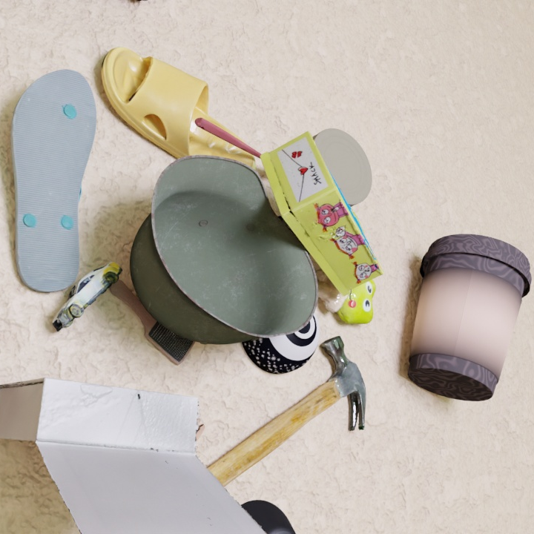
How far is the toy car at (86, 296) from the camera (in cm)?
79.5
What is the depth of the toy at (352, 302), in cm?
103.5
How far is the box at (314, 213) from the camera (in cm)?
93.5
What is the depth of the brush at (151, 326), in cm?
85.5
